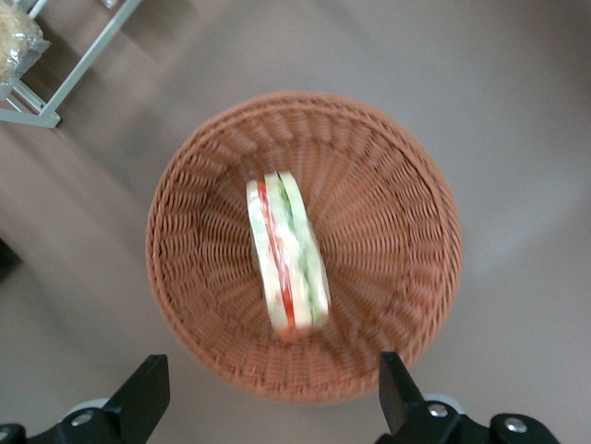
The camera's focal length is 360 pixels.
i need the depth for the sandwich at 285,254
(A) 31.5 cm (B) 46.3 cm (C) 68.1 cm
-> (A) 31.5 cm
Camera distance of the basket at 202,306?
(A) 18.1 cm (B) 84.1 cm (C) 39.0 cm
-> (C) 39.0 cm
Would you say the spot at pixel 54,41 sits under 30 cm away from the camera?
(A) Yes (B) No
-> (B) No
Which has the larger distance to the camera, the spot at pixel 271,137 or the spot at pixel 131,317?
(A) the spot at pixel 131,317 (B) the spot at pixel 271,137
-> (A) the spot at pixel 131,317
